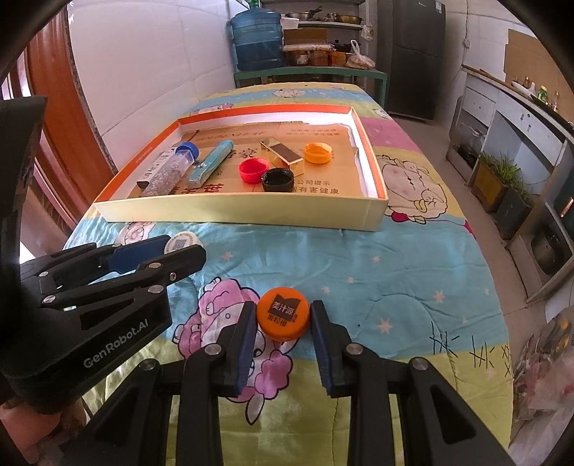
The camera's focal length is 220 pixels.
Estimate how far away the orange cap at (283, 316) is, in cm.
12.2
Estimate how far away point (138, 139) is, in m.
0.338
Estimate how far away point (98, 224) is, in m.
0.202
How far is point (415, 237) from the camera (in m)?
0.160
